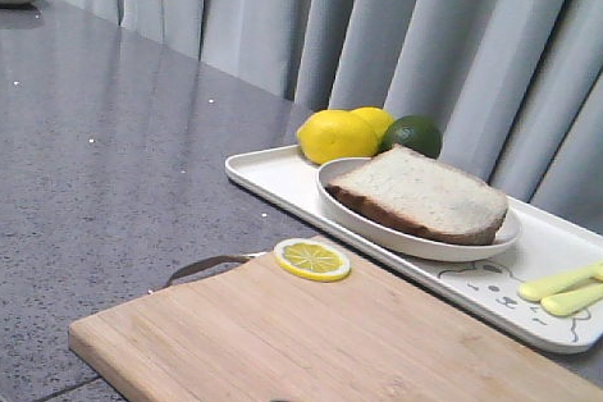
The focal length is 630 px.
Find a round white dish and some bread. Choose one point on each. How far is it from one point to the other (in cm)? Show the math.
Round white dish: pixel (403, 243), depth ≈ 52.5 cm
Bread: pixel (415, 193), depth ≈ 56.0 cm
Gap in the image plane ≈ 5.0 cm
Depth gap = 56.0 - 52.5 = 3.5 cm
Distance = √(gap in the image plane² + depth gap²) = √(5.0² + 3.5²) = 6.1 cm
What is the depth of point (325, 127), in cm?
68.3
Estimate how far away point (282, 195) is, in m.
0.621
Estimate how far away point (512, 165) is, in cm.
75.5
